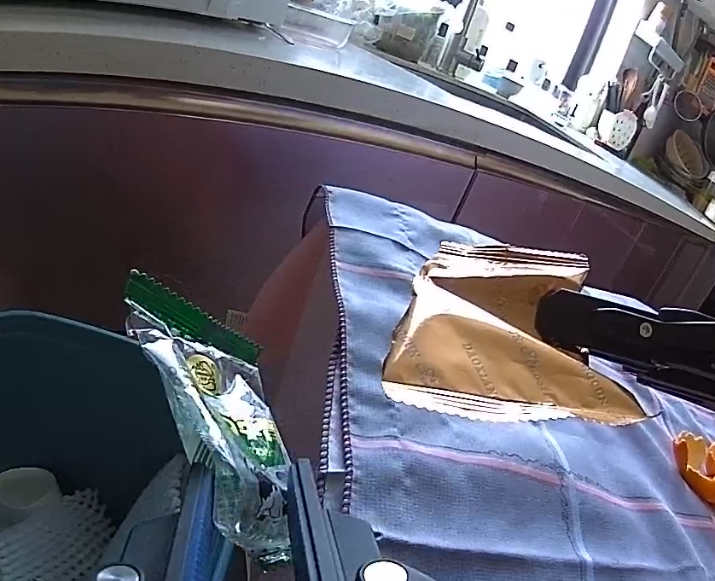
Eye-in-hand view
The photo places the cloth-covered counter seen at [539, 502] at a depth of 24.1 cm.
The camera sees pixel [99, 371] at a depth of 29.9 cm.
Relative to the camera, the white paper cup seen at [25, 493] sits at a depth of 29.9 cm.
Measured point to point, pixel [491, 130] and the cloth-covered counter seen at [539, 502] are 59.8 cm apart.
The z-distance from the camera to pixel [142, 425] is 31.4 cm.
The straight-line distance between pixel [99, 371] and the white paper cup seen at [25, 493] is 11.8 cm.
